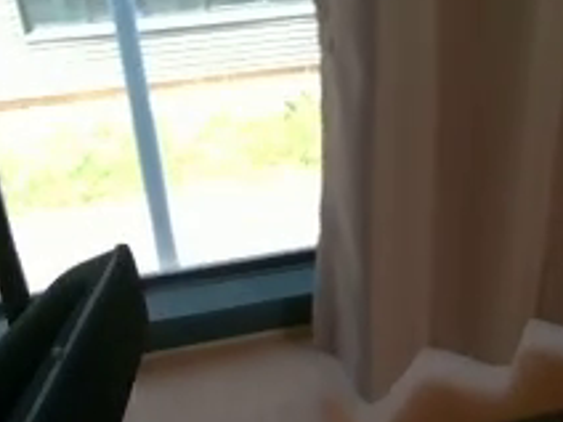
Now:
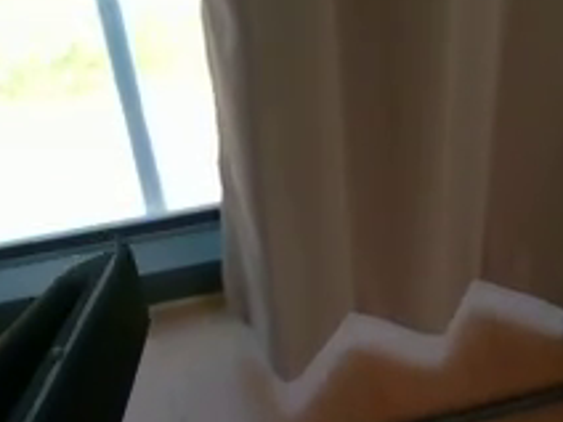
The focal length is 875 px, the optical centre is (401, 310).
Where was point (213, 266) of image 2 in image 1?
[300, 300]
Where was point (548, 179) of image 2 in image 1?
out of view
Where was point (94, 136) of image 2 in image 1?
[198, 185]
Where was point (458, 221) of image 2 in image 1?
[521, 251]
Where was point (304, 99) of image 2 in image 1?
[401, 137]
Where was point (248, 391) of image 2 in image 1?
[330, 409]
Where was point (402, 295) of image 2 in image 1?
[470, 321]
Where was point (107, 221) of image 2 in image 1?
[200, 264]
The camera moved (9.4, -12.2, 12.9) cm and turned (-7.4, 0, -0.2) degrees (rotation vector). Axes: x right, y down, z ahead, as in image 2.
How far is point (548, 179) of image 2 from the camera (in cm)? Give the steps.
Same point in image 1: out of view, so can't triangulate
Estimated depth ≈ 101.8 cm
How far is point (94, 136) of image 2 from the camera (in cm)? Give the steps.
Same point in image 1: (198, 185)
Lens distortion: small
With the camera's turn undone = (198, 185) rotated by (7.4, 0, 0.2) degrees = (193, 66)
Shift in x = 193 - 94 = 99 px
Pixels from centre = 193 - 401 = -208 px
Depth = (focal length * move right - pixels from centre * move ahead) / shift = (875 * 9.4 - (-208) * 12.9) / 99 = (8225 - (-2683.2)) / 99 = 10908.2 / 99 = 110.2 cm
